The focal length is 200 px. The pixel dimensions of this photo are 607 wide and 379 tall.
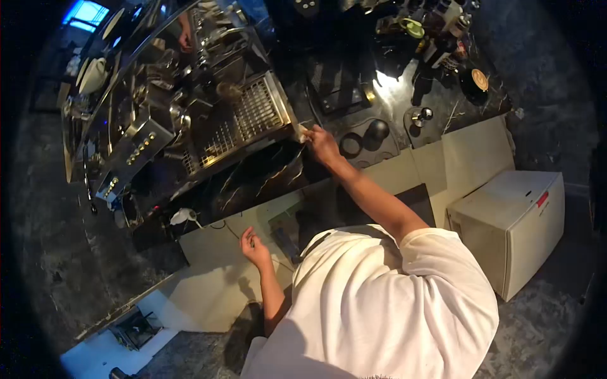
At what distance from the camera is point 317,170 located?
2.001 feet

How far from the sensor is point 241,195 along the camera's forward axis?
2.180 ft

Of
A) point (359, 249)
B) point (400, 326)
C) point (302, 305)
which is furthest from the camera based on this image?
point (359, 249)

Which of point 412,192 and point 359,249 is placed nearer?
point 359,249

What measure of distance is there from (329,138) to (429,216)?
1.368 m

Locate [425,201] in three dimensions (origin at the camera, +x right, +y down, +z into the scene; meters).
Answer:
(0.983, 0.074, 1.432)

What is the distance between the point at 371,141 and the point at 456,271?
1.530 feet

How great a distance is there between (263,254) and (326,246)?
18.1 cm

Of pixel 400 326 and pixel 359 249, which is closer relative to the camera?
pixel 400 326

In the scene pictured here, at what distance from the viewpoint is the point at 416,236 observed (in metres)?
0.309

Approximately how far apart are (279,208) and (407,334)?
1513 millimetres

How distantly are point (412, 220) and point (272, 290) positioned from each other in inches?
15.90

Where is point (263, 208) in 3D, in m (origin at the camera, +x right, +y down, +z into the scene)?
(-0.391, 0.133, 1.647)

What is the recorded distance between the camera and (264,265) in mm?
503

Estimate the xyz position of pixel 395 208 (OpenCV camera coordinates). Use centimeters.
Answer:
(18.8, 3.3, 39.4)

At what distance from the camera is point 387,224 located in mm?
400

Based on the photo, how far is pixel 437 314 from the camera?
0.149 meters

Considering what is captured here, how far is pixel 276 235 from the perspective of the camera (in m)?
1.681

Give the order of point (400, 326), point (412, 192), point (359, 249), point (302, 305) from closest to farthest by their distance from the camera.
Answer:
point (400, 326)
point (302, 305)
point (359, 249)
point (412, 192)

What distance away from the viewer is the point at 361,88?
1.843 ft

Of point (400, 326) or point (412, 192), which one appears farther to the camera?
point (412, 192)

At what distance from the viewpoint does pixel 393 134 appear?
570 millimetres

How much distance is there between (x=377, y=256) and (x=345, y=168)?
0.233 meters
